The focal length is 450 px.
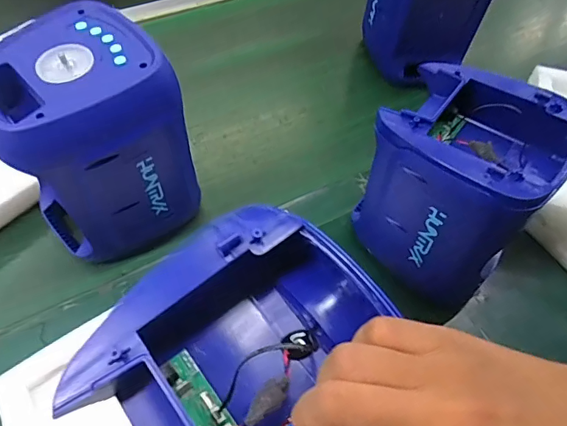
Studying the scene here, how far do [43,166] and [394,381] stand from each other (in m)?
0.353

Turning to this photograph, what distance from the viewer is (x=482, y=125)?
0.494 meters

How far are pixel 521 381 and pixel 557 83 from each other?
68.7 centimetres

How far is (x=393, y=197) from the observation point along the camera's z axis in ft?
1.518

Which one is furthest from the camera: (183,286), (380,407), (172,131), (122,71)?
(172,131)

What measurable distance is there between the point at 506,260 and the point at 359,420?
44.2 centimetres

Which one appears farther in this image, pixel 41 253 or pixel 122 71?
pixel 41 253

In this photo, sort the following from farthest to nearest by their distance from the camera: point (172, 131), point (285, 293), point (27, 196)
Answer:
point (27, 196) > point (172, 131) > point (285, 293)

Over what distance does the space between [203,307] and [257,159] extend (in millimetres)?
406

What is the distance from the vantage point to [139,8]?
917 mm

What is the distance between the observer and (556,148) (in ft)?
1.510

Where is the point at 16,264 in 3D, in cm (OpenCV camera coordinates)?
(-33.7, 6.5, 56.8)

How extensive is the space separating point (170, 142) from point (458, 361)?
1.170 ft

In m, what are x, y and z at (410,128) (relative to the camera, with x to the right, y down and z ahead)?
(0.120, -0.080, 0.421)

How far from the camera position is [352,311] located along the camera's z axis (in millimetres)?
288

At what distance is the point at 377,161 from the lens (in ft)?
1.512

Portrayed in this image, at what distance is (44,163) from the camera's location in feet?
1.314

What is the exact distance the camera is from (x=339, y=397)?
204mm

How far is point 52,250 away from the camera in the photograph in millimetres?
574

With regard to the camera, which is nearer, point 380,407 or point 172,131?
point 380,407

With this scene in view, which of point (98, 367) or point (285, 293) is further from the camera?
point (285, 293)

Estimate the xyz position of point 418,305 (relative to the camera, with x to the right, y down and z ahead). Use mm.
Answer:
(164, 111, 550)

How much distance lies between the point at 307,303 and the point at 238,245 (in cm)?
6.3
